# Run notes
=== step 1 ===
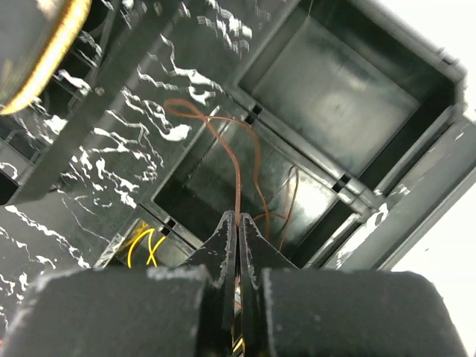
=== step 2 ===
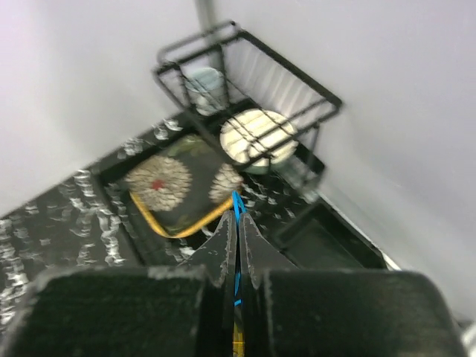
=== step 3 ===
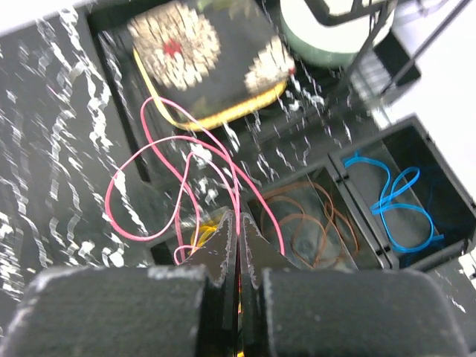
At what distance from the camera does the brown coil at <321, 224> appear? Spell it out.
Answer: Sixteen inches
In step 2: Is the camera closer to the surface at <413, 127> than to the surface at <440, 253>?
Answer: Yes
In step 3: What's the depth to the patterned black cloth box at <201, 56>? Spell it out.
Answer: Seventeen inches
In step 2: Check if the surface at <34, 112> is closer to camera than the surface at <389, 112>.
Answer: No
